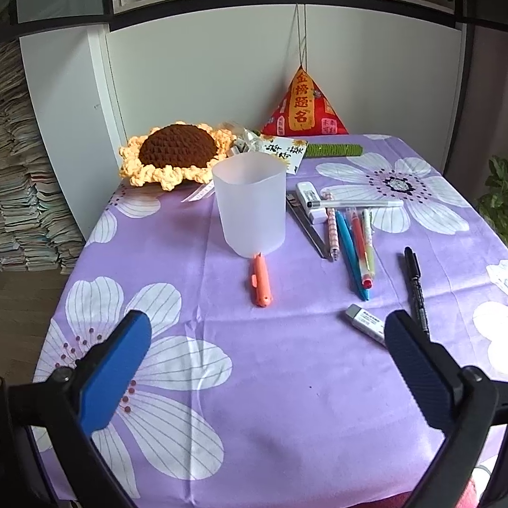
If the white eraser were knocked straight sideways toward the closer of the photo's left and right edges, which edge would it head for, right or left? right
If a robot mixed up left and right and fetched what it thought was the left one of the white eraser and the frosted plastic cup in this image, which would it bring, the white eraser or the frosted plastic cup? the white eraser
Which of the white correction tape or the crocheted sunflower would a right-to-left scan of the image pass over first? the white correction tape
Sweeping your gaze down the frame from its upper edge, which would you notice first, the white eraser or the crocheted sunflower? the crocheted sunflower
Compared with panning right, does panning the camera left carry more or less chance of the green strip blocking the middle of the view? less
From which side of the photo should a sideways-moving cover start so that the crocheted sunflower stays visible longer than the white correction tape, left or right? right
